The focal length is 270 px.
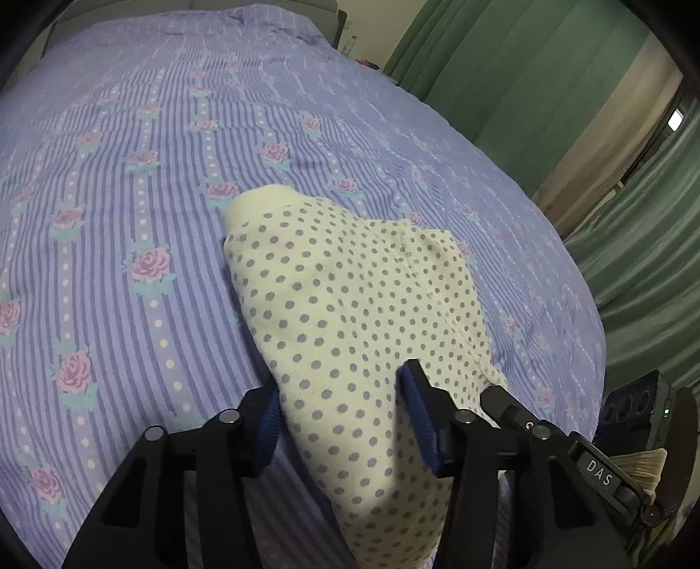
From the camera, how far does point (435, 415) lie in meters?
0.08

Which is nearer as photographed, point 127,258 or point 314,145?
point 127,258

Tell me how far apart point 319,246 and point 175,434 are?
0.09m

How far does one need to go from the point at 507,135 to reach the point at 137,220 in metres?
1.56

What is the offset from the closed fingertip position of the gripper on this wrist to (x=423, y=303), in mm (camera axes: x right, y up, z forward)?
(43, 31, 14)

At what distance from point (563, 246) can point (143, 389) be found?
28.24 inches

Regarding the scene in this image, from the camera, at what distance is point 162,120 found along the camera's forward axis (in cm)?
14.2

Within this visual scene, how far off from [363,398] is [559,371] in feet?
0.88

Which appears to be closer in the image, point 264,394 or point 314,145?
point 264,394

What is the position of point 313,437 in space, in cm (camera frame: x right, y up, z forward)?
(-1.2, -5.2, 8.9)

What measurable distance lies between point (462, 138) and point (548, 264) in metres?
0.38

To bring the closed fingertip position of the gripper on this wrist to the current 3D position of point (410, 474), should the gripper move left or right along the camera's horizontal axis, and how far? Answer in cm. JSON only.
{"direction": "right", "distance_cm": 2.7}

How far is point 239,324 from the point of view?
11.3 cm

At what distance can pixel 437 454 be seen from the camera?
0.215 feet

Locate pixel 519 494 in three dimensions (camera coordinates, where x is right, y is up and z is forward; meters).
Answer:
(0.048, -0.055, 0.048)

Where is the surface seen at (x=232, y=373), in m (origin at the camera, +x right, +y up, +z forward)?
(-0.048, -0.032, 0.102)

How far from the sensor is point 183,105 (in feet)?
0.52

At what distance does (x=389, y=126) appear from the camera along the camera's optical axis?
314 millimetres

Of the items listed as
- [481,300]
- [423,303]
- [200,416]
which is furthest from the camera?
[481,300]

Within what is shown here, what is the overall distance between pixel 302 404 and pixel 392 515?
0.06 metres

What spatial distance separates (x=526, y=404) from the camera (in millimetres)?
183

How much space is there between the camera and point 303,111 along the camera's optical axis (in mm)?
231

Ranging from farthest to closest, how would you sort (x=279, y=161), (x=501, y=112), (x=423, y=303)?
(x=501, y=112), (x=279, y=161), (x=423, y=303)

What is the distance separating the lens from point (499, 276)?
24.1 cm

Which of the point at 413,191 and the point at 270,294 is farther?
the point at 413,191

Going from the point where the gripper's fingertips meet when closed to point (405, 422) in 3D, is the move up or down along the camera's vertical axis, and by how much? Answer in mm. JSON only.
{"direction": "down", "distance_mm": 19}

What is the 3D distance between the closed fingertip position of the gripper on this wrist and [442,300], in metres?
0.07
